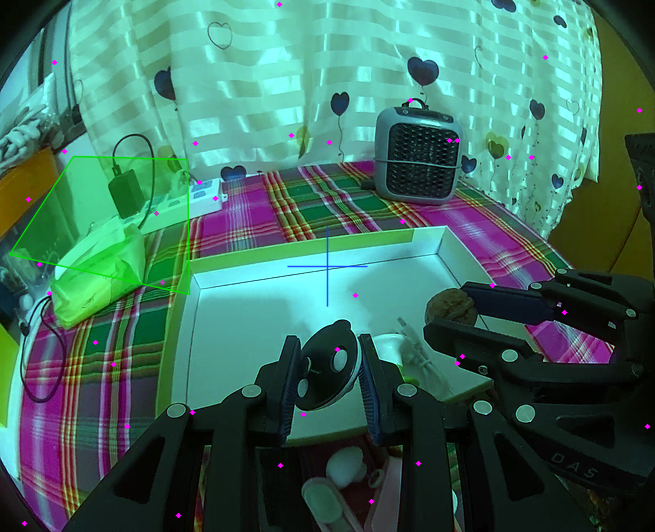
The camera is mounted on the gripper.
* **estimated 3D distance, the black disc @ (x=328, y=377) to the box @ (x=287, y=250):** 127 mm.
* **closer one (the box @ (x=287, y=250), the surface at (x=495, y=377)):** The surface at (x=495, y=377).
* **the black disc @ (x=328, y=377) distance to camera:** 100 mm.
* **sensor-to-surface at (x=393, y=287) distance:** 213 mm.
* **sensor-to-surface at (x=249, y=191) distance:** 369 mm.
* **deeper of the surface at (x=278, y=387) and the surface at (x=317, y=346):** The surface at (x=317, y=346).
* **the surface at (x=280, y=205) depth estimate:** 326 mm.
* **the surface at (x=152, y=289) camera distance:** 216 mm.
